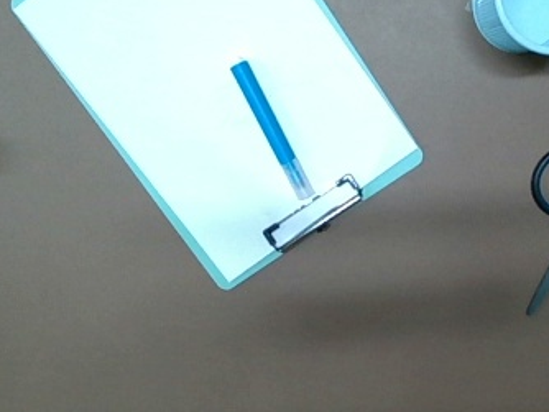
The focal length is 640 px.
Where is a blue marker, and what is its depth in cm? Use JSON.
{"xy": [244, 73], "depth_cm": 53.3}
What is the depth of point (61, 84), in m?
0.549
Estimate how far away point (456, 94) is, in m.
0.552
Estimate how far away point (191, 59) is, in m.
0.544
